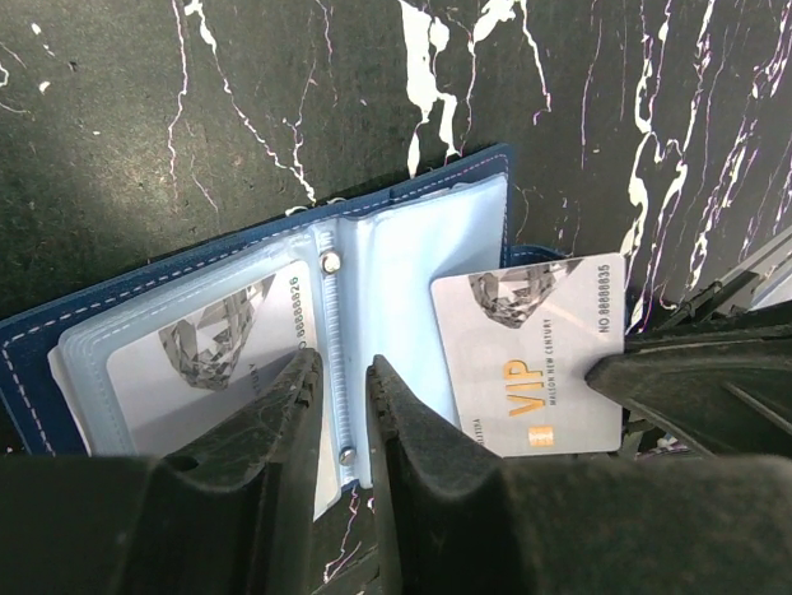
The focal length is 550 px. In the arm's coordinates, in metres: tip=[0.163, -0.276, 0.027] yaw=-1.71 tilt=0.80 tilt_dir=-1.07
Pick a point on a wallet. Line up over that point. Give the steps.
Wallet: at (127, 365)
Where the gripper would land: (329, 352)
Error right in the picture ≈ -0.054 m
Error up in the picture ≈ 0.019 m, after correcting for the viewing angle (in raw pixels, the point is below the landing spot)
Picture right, in the arm's axes = (cos(yaw), sin(yaw)) = (cos(-1.71), sin(-1.71)) = (-0.139, -0.990)
Picture up, in the arm's axes = (-sin(yaw), cos(yaw)) = (0.990, -0.139)
Move = error right × picture right + error up × picture up = -0.054 × (-0.139, -0.990) + 0.019 × (0.990, -0.139) = (0.026, 0.051) m
New position = tip + move = (0.163, -0.276) + (0.026, 0.051) = (0.189, -0.225) m
Distance to move = √(0.026² + 0.051²) = 0.057 m
Already lined up (within 0.02 m)? 0.057 ≥ 0.02, so no
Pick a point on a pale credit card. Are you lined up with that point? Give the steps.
Pale credit card: at (529, 317)
Where the gripper would land: (329, 352)
Error right in the picture ≈ 0.055 m
Error up in the picture ≈ 0.004 m
Picture right, in the arm's axes = (cos(yaw), sin(yaw)) = (cos(-1.71), sin(-1.71)) = (-0.139, -0.990)
Picture up, in the arm's axes = (-sin(yaw), cos(yaw)) = (0.990, -0.139)
Move = error right × picture right + error up × picture up = 0.055 × (-0.139, -0.990) + 0.004 × (0.990, -0.139) = (-0.004, -0.055) m
New position = tip + move = (0.163, -0.276) + (-0.004, -0.055) = (0.159, -0.331) m
Distance to move = √((-0.004)² + (-0.055)²) = 0.055 m
Lined up (within 0.02 m)? 0.055 ≥ 0.02, so no
